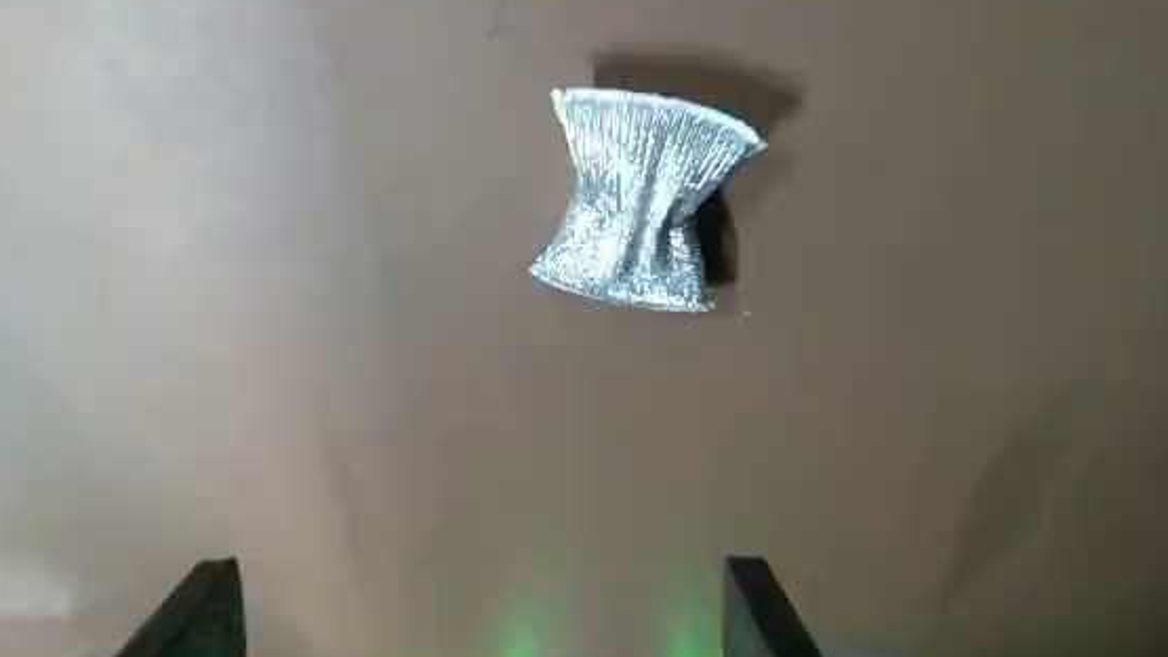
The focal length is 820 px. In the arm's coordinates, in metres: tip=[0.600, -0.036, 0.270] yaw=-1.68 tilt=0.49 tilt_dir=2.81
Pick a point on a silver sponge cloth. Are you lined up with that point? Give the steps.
Silver sponge cloth: pixel (651, 156)
Spot straight below the gripper: (582, 92)
Error right in the picture ≈ 0.032 m
Error up in the picture ≈ -0.024 m
Picture right, in the arm's axes = (cos(yaw), sin(yaw)) = (cos(-1.68), sin(-1.68)) = (-0.109, -0.994)
Picture up, in the arm's axes = (-sin(yaw), cos(yaw)) = (0.994, -0.109)
Move = error right * picture right + error up * picture up = 0.032 * (-0.109, -0.994) + (-0.024) * (0.994, -0.109) = (-0.027, -0.029) m
New position = tip + move = (0.600, -0.036) + (-0.027, -0.029) = (0.573, -0.065) m
Distance to move = sqrt((-0.027)^2 + (-0.029)^2) = 0.040 m
Lined up (within 0.02 m)? 0.040 >= 0.02, so no
